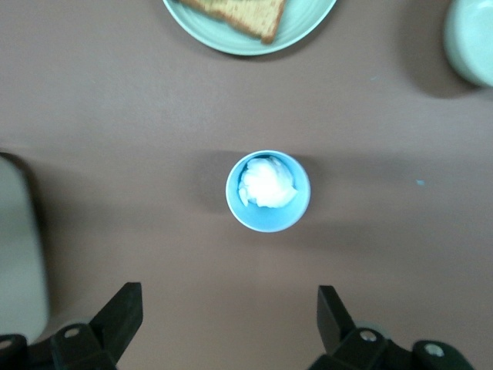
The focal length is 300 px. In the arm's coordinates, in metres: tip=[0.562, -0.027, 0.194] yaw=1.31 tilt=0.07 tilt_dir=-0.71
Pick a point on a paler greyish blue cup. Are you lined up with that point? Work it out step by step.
Paler greyish blue cup: at (260, 219)
Going straight down, the gripper lands at: (245, 214)
Gap right in the picture ≈ 0.019 m
Gap up in the picture ≈ 0.008 m
Picture right, in the arm's axes = (cos(yaw), sin(yaw)) = (cos(1.31), sin(1.31)) = (0.258, 0.966)
Picture up, in the arm's axes = (-sin(yaw), cos(yaw)) = (-0.966, 0.258)
Move = gap right * picture right + gap up * picture up = 0.019 * (0.258, 0.966) + 0.008 * (-0.966, 0.258) = (-0.003, 0.020) m
New position = tip + move = (0.562, -0.027) + (-0.003, 0.020) = (0.559, -0.007) m
Length of the move = sqrt((-0.003)^2 + 0.020^2) = 0.02022 m
Lined up (within 0.02 m)? 0.02022 >= 0.02, so no
